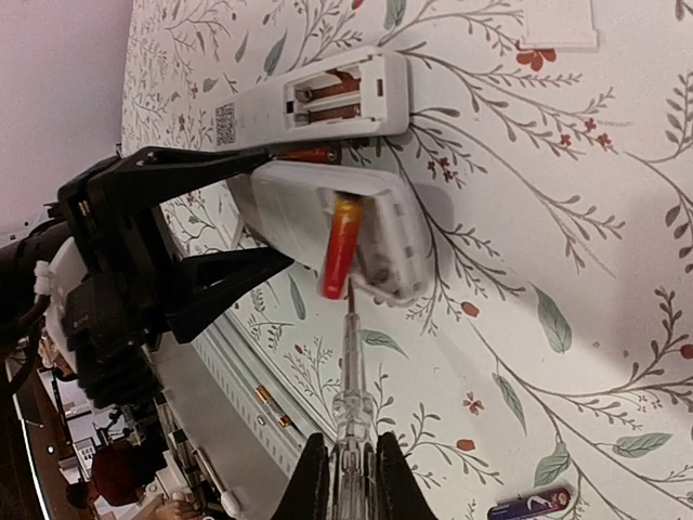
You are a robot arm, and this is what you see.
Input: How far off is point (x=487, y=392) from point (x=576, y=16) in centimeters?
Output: 14.6
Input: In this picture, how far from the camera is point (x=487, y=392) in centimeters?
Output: 14.2
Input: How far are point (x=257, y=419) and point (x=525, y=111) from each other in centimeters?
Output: 33.3
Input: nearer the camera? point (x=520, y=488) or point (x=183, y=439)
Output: point (x=520, y=488)
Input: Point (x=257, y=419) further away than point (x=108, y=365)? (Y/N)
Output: Y
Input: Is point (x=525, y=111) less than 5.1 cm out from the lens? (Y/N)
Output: N
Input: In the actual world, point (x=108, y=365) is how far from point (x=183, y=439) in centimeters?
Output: 71.9
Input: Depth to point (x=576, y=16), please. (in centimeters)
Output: 8.5
